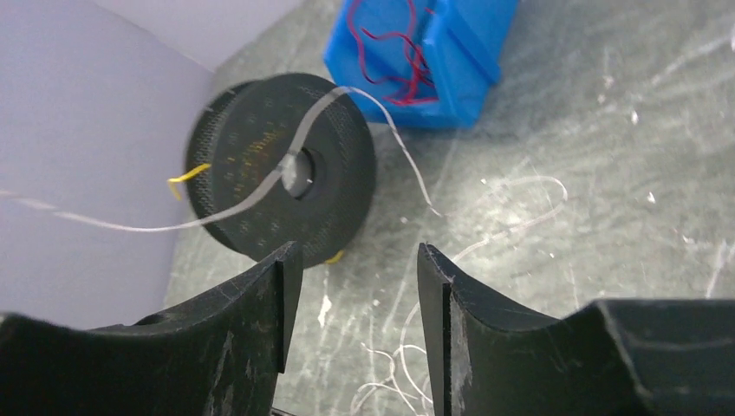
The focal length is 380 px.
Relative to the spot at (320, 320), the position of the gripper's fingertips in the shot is higher.
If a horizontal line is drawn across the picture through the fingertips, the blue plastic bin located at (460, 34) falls above it.
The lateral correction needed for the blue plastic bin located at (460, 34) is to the right.
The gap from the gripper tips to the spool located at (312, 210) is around 252 mm.
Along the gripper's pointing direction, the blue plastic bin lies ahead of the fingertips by 237 mm.
